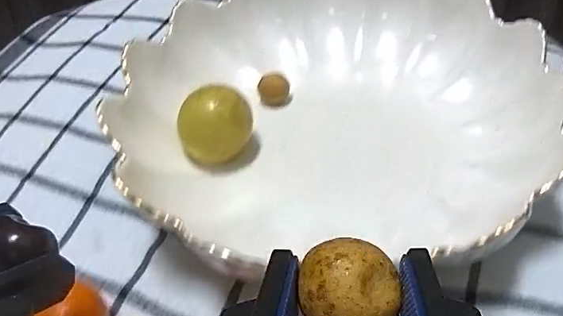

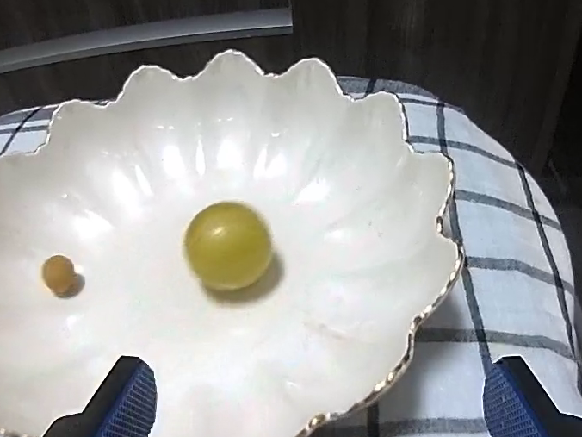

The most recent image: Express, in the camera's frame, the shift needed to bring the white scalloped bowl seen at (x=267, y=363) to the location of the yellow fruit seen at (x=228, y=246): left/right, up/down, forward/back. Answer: left by 0.8 inches, up by 2.4 inches, forward by 0.1 inches
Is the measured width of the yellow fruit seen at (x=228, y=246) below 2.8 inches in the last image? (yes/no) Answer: yes
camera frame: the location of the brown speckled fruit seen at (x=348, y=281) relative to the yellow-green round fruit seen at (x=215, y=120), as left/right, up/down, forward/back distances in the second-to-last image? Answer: right by 3.1 inches, down by 1.6 inches, back by 6.8 inches
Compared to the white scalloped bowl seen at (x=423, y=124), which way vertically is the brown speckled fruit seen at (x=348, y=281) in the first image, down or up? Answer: down
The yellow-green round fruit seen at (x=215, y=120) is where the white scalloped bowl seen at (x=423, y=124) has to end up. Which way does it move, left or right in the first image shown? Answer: left
